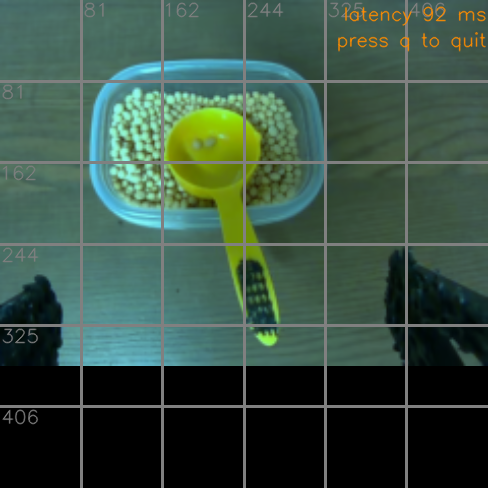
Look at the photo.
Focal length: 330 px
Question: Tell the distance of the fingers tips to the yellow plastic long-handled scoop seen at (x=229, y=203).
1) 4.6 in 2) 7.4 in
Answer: 1

